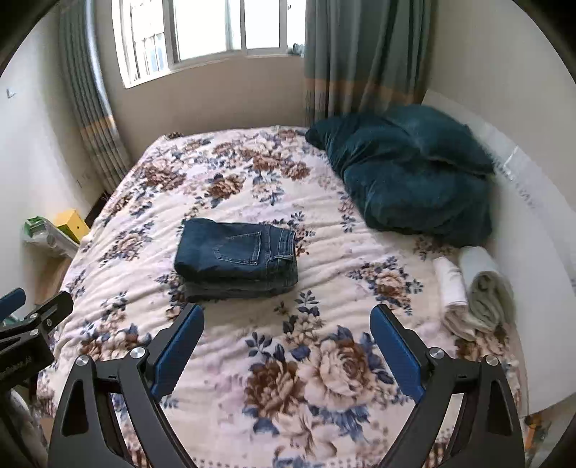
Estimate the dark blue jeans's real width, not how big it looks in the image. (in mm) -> 204 millimeters
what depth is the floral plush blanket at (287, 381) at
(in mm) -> 437 millimeters
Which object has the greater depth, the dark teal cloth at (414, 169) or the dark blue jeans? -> the dark teal cloth
